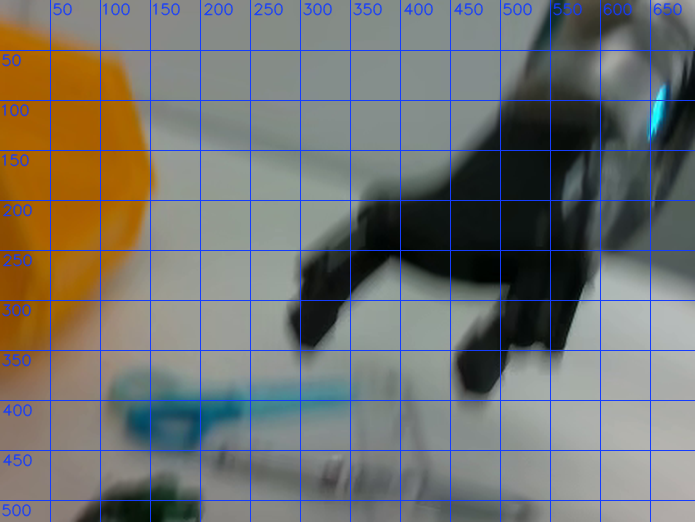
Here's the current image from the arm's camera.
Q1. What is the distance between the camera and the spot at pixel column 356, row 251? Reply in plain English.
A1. I'd estimate 36.6 cm.

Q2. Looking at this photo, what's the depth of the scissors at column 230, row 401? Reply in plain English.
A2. The depth is 44.1 cm.

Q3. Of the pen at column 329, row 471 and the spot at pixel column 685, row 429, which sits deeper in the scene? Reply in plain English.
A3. The spot at pixel column 685, row 429 is farther.

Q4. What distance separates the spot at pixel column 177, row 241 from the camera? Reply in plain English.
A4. I'd say 60.6 cm.

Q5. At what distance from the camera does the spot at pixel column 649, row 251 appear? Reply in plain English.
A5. Approximately 209.9 cm.

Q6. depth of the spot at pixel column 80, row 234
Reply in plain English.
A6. Approximately 42.8 cm.

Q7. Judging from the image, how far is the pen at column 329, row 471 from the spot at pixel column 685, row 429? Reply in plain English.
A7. I get 24.7 cm.

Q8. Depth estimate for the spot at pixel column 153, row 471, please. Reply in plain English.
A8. Looks like 39.4 cm.

